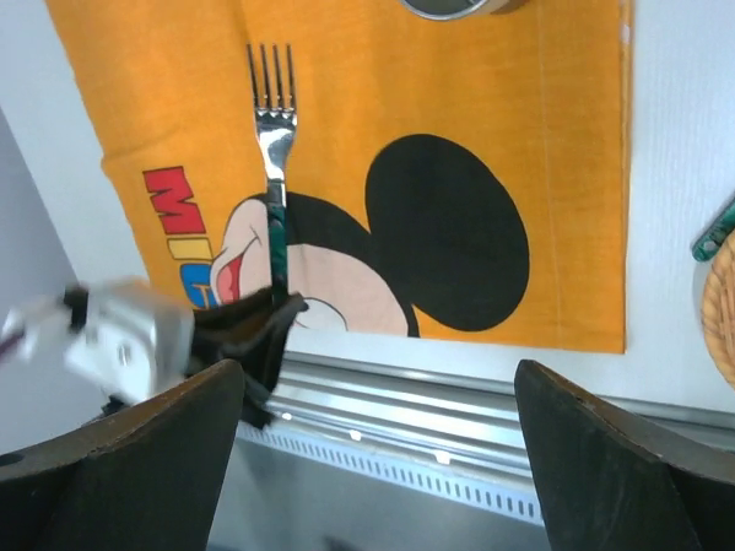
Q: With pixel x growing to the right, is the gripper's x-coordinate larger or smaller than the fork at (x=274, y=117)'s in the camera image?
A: larger
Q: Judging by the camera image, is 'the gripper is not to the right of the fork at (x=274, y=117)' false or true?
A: false
